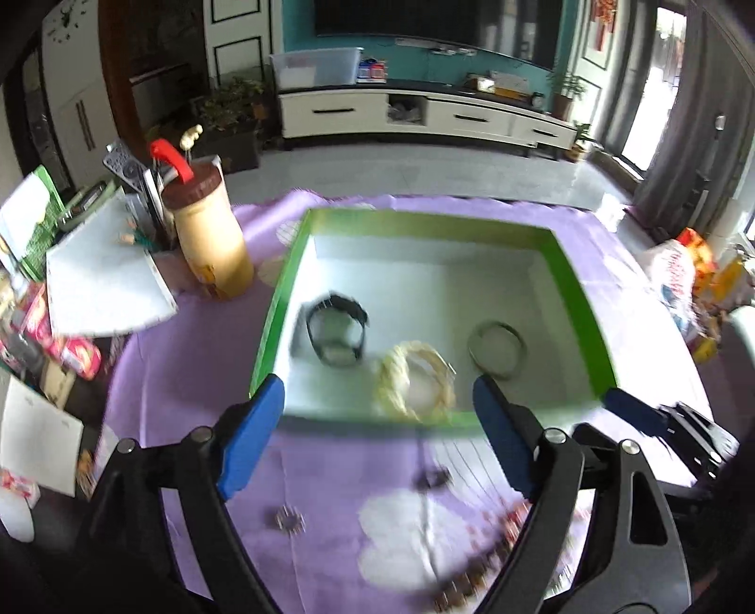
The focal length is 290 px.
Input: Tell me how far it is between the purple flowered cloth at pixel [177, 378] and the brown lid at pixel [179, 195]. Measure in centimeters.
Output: The distance is about 17.5 cm.
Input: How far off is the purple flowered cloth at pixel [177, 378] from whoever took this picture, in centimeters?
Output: Close to 23.0 cm.
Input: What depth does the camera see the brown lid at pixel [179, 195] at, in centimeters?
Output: Looks like 20.0 cm.
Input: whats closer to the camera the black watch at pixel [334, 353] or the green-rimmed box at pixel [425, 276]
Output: That's the black watch.
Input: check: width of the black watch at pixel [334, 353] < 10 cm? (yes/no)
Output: yes
